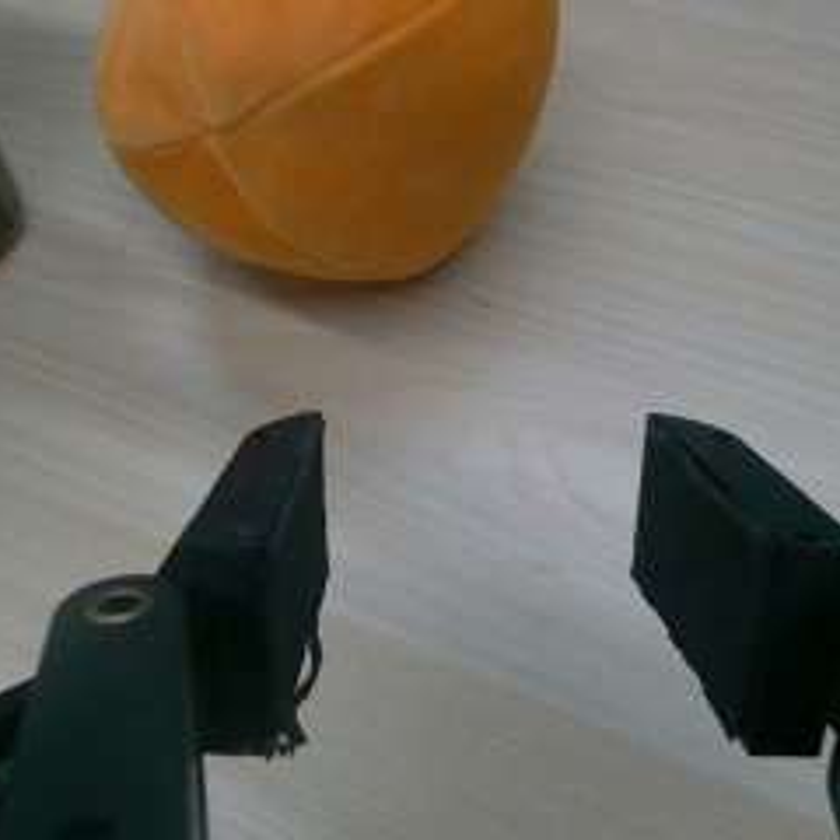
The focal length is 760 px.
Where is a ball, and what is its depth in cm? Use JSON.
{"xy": [334, 120], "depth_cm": 17.5}
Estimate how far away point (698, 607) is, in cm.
8.6
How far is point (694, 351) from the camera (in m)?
0.238
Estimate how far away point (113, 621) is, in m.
0.066
